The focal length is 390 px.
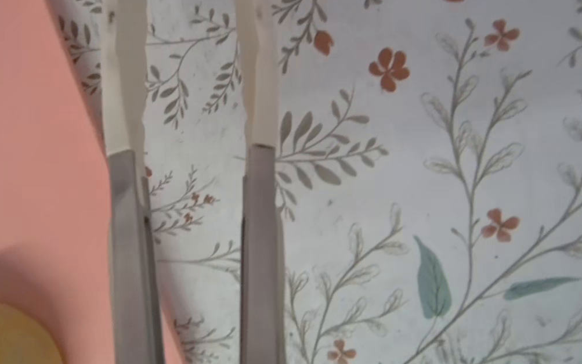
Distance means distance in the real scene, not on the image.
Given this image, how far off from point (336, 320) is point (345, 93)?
0.326 ft

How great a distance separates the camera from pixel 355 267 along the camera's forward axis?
0.192 m

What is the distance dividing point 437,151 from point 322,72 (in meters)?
0.060

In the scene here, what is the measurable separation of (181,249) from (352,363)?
96 mm

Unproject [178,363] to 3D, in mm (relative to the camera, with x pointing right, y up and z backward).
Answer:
(-56, -84, -184)

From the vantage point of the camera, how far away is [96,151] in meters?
0.180

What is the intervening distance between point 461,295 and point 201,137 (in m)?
0.136

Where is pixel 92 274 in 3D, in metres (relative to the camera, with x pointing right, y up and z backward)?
(-0.102, -0.045, -0.184)

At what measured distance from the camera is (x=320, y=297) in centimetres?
19.2

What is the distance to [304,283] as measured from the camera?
0.192 meters

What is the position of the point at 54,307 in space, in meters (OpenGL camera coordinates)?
(-0.125, -0.063, -0.184)

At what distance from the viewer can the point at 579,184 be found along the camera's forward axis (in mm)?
194

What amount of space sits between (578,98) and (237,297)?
0.166 m

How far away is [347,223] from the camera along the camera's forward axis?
19.1cm

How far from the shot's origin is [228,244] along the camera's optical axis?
0.621 ft

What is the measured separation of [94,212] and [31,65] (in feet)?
0.258

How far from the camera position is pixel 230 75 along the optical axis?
186 millimetres

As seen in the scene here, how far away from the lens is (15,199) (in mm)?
180
